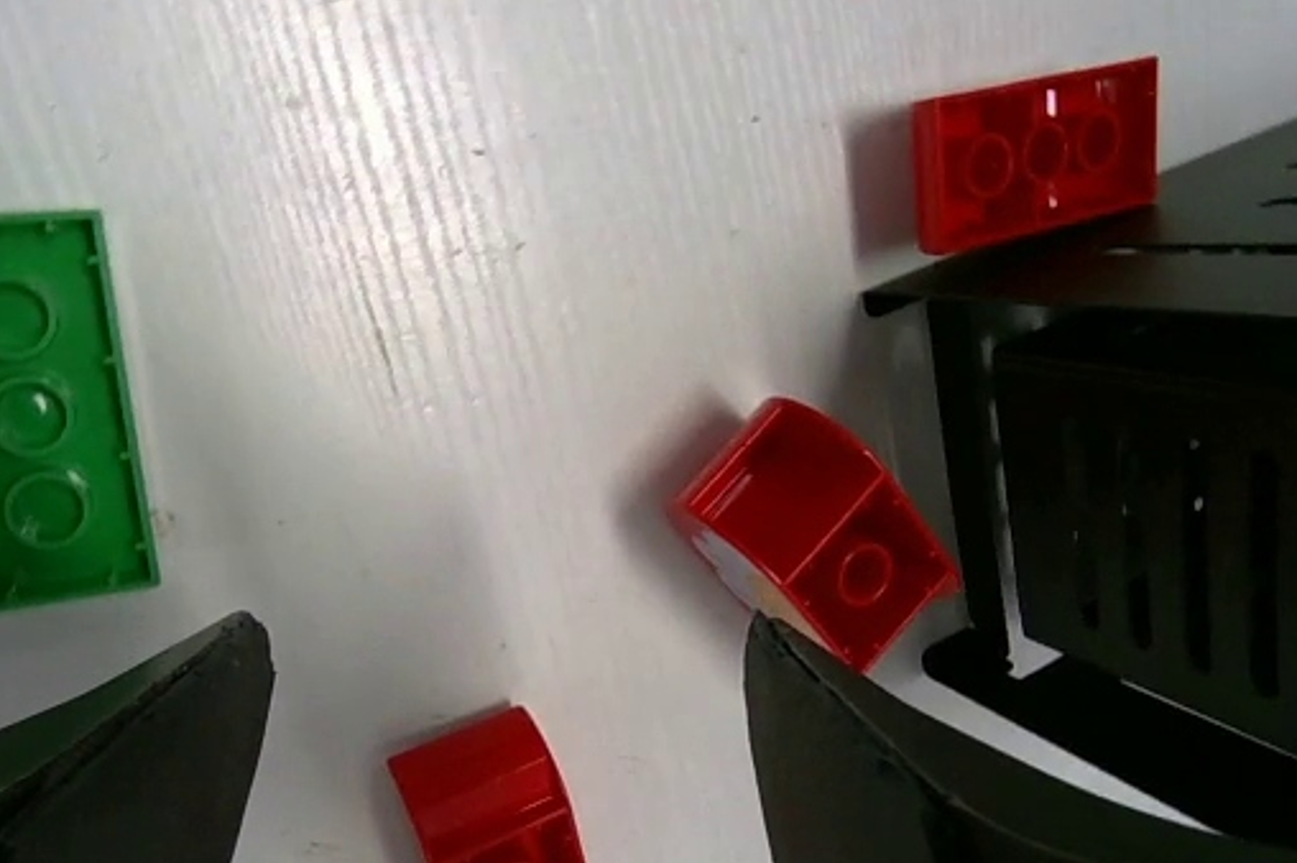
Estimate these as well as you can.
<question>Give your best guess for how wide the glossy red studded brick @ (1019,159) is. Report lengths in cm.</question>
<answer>3.1 centimetres</answer>
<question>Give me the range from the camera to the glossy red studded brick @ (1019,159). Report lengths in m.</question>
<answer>0.212 metres</answer>
